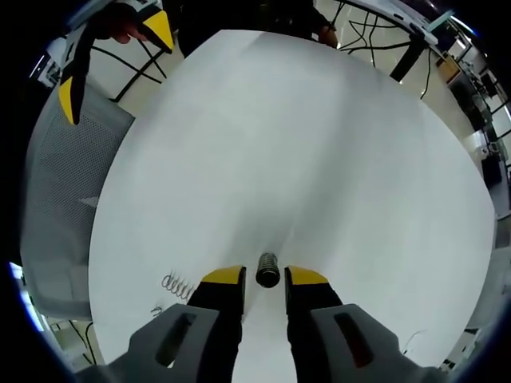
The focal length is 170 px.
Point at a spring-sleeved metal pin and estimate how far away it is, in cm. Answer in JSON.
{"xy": [267, 270], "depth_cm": 10.0}
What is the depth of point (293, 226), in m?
0.158
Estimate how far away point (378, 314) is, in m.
0.135
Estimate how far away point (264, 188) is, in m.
0.165
